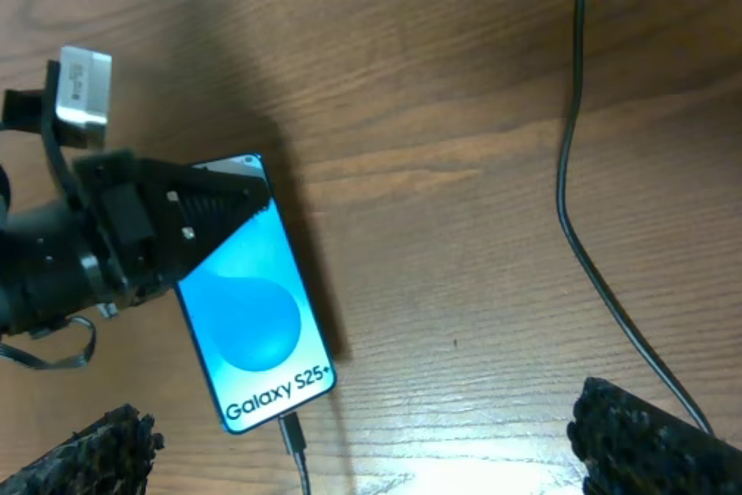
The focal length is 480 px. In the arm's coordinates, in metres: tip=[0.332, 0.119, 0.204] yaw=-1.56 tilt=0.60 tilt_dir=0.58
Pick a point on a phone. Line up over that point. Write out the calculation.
Phone: at (267, 363)
Spot straight below the gripper: (463, 343)
Gap right in the image ≈ -0.109 m
Gap up in the image ≈ -0.013 m
Image right, in the arm's axes = (cos(yaw), sin(yaw)) = (cos(-1.56), sin(-1.56)) = (0.011, -1.000)
Image up, in the arm's axes = (-sin(yaw), cos(yaw)) = (1.000, 0.011)
Move = gap right × image right + gap up × image up = -0.109 × (0.011, -1.000) + (-0.013) × (1.000, 0.011) = (-0.014, 0.109) m
New position = tip + move = (0.332, 0.119) + (-0.014, 0.109) = (0.318, 0.228) m
Distance to move = √((-0.014)² + 0.109²) = 0.110 m
Lined up before moving (within 0.02 m)? 0.110 ≥ 0.02, so no
